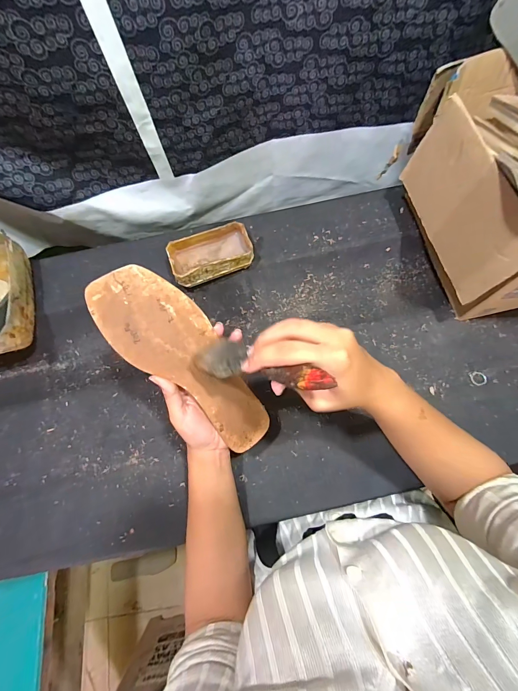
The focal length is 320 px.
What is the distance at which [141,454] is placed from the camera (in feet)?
1.449

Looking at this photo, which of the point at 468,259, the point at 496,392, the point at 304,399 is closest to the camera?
the point at 304,399

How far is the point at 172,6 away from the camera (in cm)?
40.3

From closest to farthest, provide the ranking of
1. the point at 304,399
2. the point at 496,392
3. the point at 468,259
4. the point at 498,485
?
the point at 304,399
the point at 498,485
the point at 468,259
the point at 496,392

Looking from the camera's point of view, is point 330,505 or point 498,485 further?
point 330,505

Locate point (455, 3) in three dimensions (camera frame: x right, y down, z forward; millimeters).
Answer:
(291, -506, 470)

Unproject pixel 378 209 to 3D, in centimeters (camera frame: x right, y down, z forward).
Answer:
(20.4, -23.3, 54.2)

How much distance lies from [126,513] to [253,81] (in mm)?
690

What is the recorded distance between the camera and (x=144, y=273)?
1.077ft

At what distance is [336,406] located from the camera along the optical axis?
0.265 m

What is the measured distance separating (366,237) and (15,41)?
1.759 feet

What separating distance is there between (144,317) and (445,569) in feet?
1.081

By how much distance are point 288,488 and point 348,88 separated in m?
0.678

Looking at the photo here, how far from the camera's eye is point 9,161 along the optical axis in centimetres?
54.1

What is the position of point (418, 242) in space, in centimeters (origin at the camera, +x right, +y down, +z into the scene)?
(26.8, -17.3, 53.5)

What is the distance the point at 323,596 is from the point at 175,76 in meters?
0.658

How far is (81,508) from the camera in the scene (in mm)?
425

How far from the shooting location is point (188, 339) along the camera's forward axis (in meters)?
0.338

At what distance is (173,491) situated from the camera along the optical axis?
425 mm

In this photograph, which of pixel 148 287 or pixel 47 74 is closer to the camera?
pixel 148 287

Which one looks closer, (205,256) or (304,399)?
(304,399)

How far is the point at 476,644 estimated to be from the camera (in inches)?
7.36

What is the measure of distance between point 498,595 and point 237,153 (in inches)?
28.83
